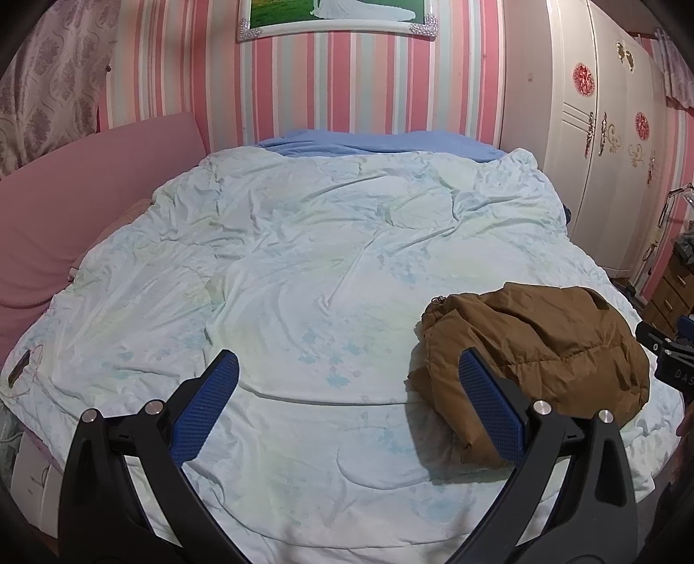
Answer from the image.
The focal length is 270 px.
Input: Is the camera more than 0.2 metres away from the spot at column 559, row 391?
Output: Yes.
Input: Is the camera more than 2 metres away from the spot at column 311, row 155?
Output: No.
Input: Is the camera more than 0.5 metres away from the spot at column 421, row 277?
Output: Yes.
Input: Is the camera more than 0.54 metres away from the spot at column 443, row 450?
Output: No.
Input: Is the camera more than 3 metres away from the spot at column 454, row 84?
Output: No.
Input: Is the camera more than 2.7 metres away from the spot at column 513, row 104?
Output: No.
